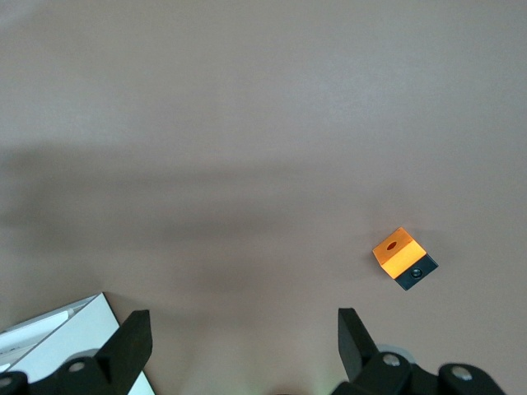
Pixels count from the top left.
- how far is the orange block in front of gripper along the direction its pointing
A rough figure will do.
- Moving straight along its axis, the tool tip reaches the level of the orange block after 0.36 m.
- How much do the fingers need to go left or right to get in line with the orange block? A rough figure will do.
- The off-center distance of the orange block from the gripper centerline is 0.24 m to the right.
